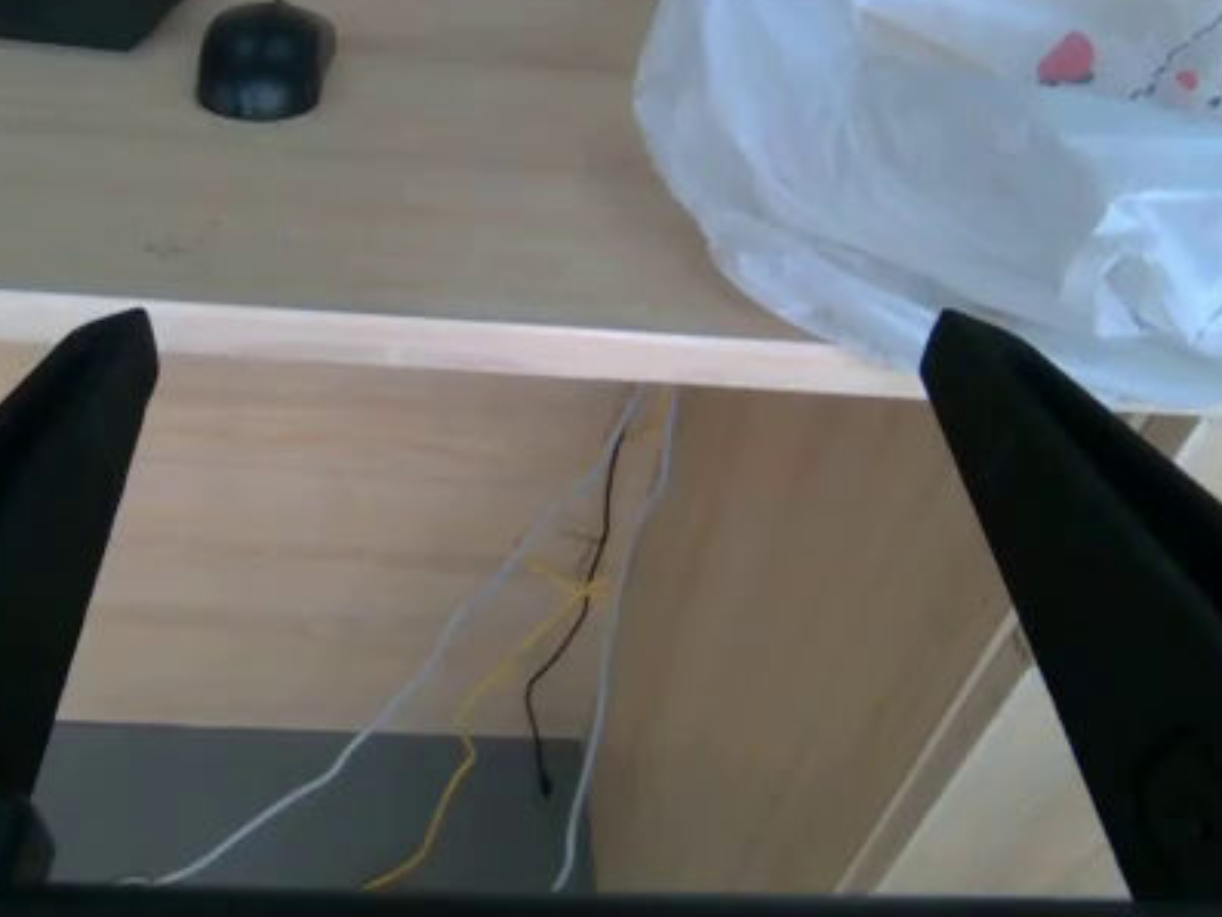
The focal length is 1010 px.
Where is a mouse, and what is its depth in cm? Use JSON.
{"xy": [263, 60], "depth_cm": 39.2}
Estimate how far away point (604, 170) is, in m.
0.380
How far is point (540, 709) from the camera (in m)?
1.114
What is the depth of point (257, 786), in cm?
111.6
